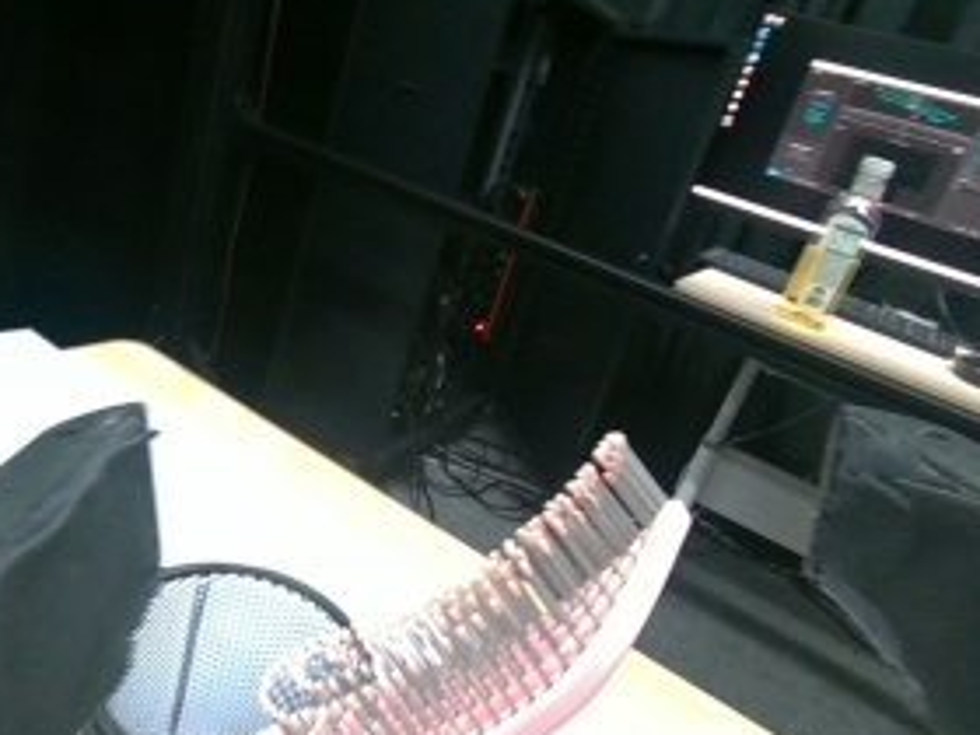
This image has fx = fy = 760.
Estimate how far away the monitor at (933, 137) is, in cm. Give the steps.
True span ≈ 35.2 cm
Opposite edges: (904, 266), (953, 51)
Span in the image = √((953 − 904)² + (266 − 51)²) = 221 px
Distance from the camera = focal length × true span / span in the image = 760 × 35.2 / 221 = 121.0 cm
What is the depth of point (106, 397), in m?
0.536
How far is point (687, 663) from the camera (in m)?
1.533
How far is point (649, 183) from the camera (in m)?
1.574
